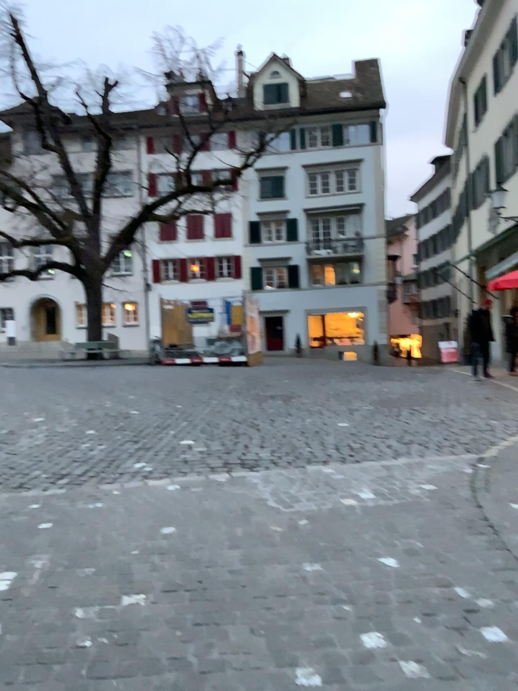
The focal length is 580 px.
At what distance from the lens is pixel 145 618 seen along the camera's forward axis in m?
2.57

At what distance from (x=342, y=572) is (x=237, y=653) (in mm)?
903

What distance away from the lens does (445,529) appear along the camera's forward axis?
11.8ft

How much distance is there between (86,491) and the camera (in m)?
4.46

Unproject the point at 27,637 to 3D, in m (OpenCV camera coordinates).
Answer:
(-0.97, 1.26, 2.43)

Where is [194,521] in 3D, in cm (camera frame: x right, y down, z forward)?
(-42, 120, 380)

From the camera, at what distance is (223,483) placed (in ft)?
15.2

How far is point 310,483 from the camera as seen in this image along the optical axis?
458 cm

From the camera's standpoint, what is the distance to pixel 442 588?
2.82 meters

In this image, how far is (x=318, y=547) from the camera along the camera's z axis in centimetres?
333

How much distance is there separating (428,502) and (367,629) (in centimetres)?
176

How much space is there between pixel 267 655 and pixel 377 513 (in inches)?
71.3

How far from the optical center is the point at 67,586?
9.52 ft

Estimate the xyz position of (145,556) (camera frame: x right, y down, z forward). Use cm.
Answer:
(-63, 123, 325)

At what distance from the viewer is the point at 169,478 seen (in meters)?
4.78
